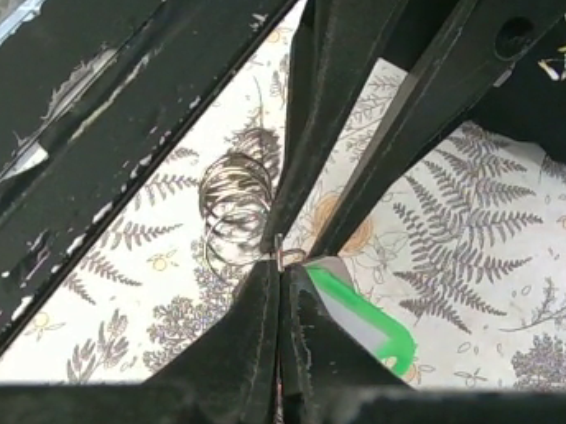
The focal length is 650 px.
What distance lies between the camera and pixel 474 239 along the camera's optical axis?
42.5cm

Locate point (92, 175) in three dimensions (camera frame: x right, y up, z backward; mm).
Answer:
(-115, 23, -391)

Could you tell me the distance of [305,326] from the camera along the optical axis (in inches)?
4.12

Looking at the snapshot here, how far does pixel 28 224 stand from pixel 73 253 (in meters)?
0.031

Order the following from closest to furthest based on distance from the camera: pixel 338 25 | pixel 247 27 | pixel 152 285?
pixel 338 25 < pixel 152 285 < pixel 247 27

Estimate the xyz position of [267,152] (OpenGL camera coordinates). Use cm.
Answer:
(-1.0, 3.9, -41.6)

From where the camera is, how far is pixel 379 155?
6.44 inches

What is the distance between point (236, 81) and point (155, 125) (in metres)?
0.062

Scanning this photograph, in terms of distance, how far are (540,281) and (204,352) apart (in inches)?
14.88

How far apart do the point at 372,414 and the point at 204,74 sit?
1.330ft

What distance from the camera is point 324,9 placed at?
18.1cm

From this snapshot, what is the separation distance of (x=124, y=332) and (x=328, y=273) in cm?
23.7

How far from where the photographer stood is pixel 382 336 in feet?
0.533

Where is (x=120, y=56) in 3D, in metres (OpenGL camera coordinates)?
(-0.105, 0.101, -0.415)

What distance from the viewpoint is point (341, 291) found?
158 mm

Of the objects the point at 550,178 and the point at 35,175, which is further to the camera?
the point at 550,178

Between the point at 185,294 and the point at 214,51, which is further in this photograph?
the point at 214,51

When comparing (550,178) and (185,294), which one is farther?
(550,178)

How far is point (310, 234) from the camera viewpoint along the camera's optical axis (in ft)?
1.334

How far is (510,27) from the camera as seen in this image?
0.148 m

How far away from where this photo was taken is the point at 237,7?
44.1cm

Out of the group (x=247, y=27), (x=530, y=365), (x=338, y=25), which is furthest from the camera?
(x=247, y=27)
